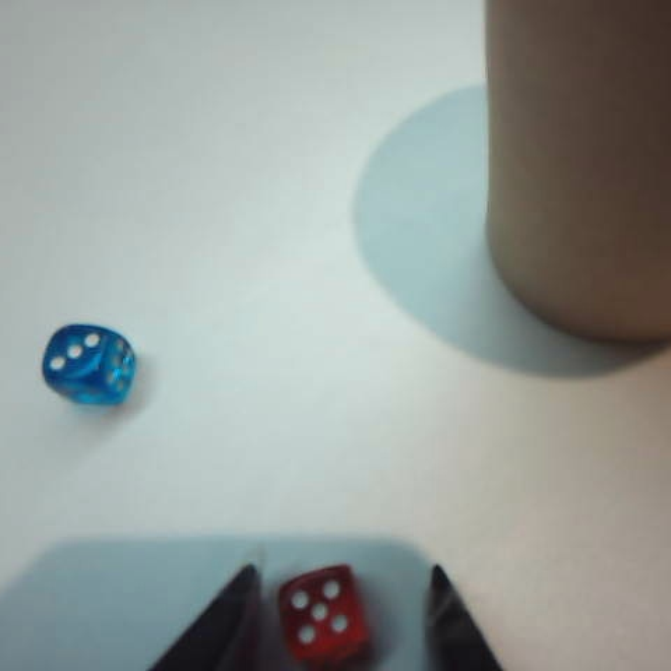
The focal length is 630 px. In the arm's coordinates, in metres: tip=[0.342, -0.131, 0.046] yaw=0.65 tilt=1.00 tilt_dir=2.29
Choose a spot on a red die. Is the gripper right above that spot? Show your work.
Red die: at (322, 611)
Where the gripper would land: (342, 592)
Gap right in the picture ≈ -0.003 m
Gap up in the picture ≈ -0.003 m
Picture right, in the arm's axes = (cos(yaw), sin(yaw)) = (cos(0.65), sin(0.65)) = (0.796, 0.605)
Picture up, in the arm's axes = (-sin(yaw), cos(yaw)) = (-0.605, 0.796)
Move = gap right × picture right + gap up × picture up = -0.003 × (0.796, 0.605) + (-0.003) × (-0.605, 0.796) = (-0.001, -0.004) m
New position = tip + move = (0.342, -0.131) + (-0.001, -0.004) = (0.341, -0.135) m
Distance to move = √((-0.001)² + (-0.004)²) = 0.004 m
Lined up (within 0.02 m)? 0.004 < 0.02, so yes
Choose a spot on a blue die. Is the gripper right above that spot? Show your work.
Blue die: at (88, 359)
Where the gripper would land: (342, 592)
Gap right in the picture ≈ -0.046 m
Gap up in the picture ≈ 0.037 m
Picture right, in the arm's axes = (cos(yaw), sin(yaw)) = (cos(0.65), sin(0.65)) = (0.796, 0.605)
Picture up, in the arm's axes = (-sin(yaw), cos(yaw)) = (-0.605, 0.796)
Move = gap right × picture right + gap up × picture up = -0.046 × (0.796, 0.605) + 0.037 × (-0.605, 0.796) = (-0.059, 0.002) m
New position = tip + move = (0.342, -0.131) + (-0.059, 0.002) = (0.283, -0.129) m
Distance to move = √((-0.059)² + 0.002²) = 0.059 m
Lined up (within 0.02 m)? 0.059 ≥ 0.02, so no
